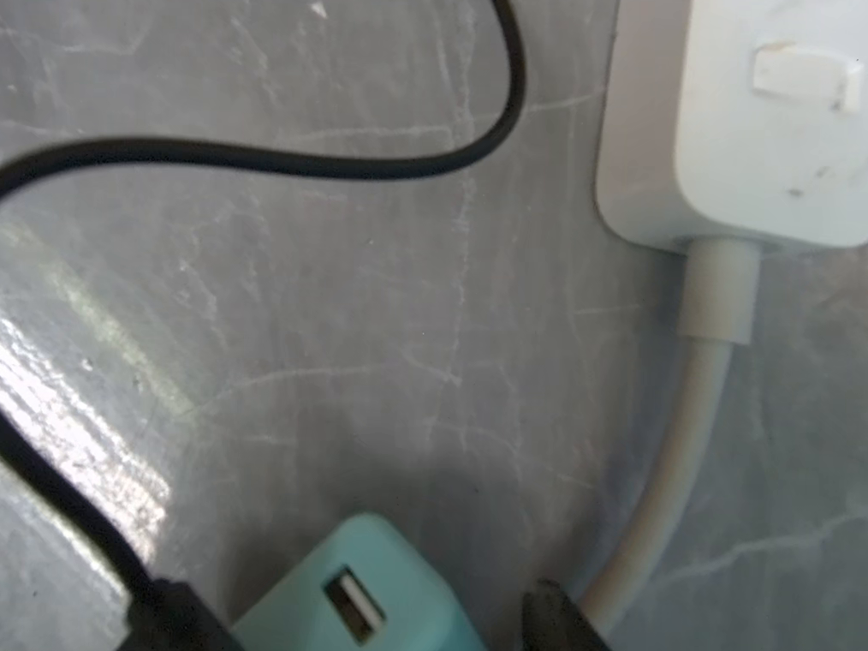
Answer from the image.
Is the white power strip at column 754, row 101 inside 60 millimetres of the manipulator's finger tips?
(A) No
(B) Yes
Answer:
A
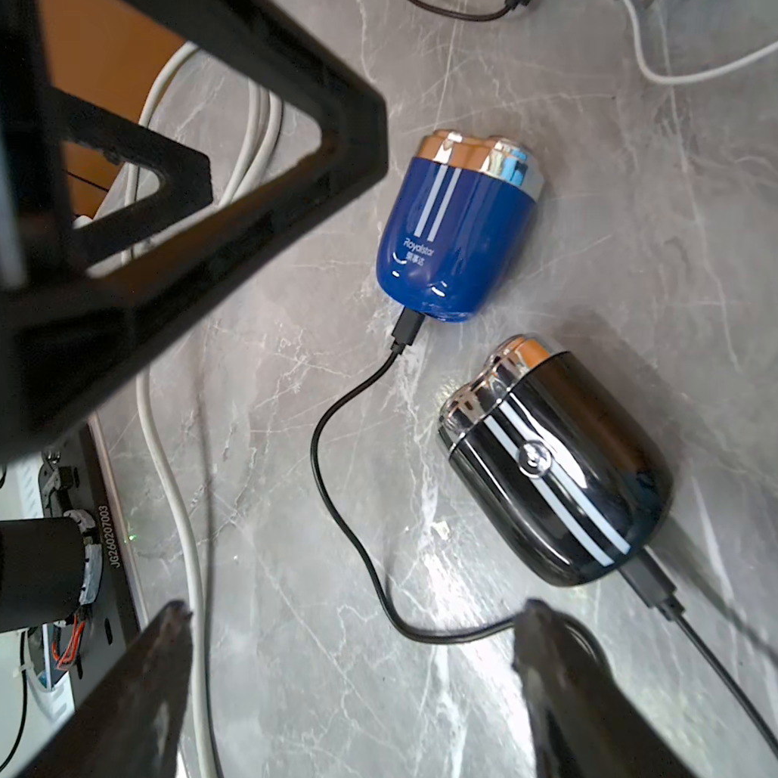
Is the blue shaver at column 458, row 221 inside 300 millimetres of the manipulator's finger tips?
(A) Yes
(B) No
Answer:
A
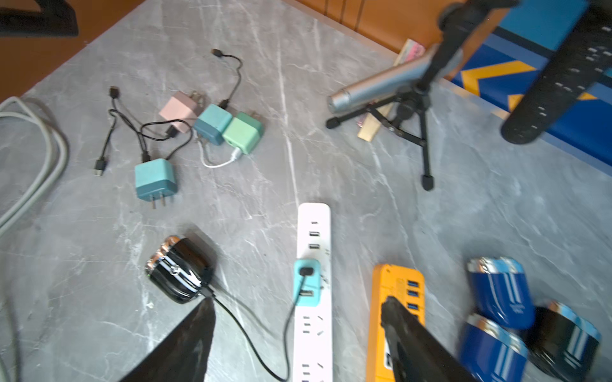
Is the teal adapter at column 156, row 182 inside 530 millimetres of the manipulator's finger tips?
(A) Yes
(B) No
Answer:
A
